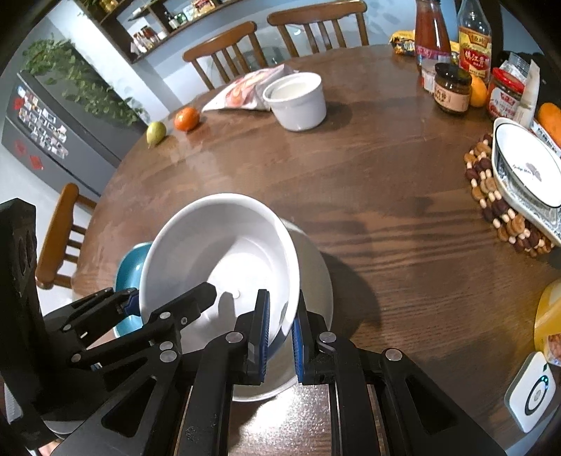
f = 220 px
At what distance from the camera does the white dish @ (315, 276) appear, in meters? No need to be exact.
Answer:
0.15 m
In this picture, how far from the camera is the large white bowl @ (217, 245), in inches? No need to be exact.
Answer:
6 in
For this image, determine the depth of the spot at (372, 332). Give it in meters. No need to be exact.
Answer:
0.15 m
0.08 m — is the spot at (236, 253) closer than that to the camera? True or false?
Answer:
false
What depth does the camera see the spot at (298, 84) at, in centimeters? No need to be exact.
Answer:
26 cm
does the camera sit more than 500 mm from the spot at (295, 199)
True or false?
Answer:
false
